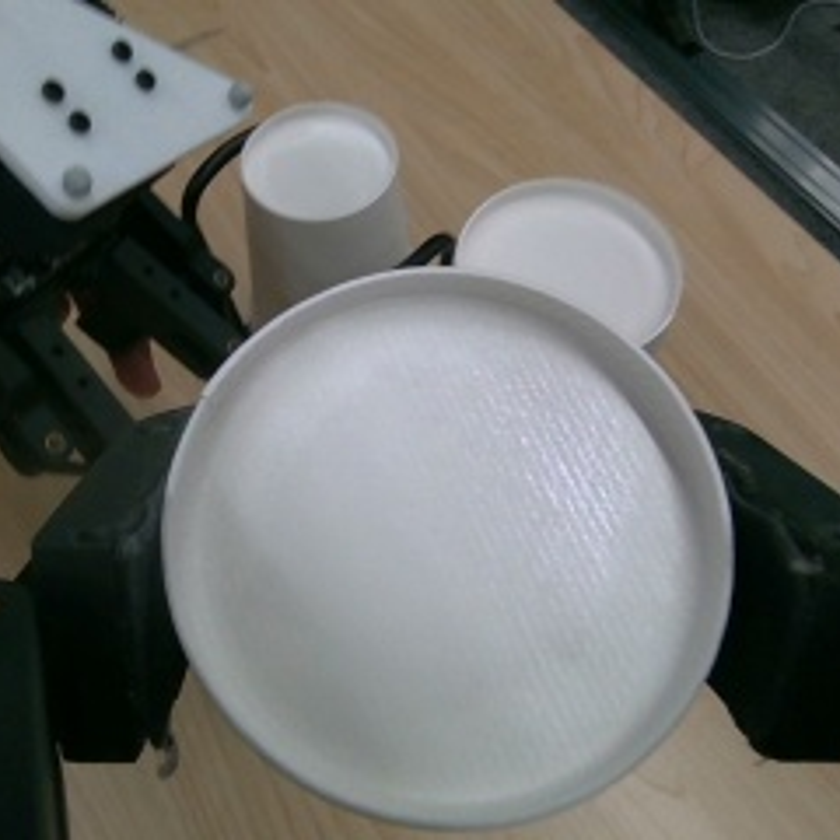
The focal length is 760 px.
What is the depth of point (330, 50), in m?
0.50
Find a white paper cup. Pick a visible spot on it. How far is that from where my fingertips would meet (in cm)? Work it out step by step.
Where the fingertips would meet: pixel (425, 464), depth ~ 11.2 cm
White paper cup: pixel (323, 201), depth ~ 25.2 cm
Forward = object depth - fingertip depth = 25.2 - 11.2 = 14.0 cm
Right of the fingertips ~ -2.3 cm
Down from the fingertips ~ -7.9 cm
Total distance = sqrt(forward**2 + right**2 + down**2) = sqrt(14.0**2 + (-2.3)**2 + (-7.9)**2) = 16.2 cm
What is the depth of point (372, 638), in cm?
7.1
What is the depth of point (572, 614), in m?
0.07
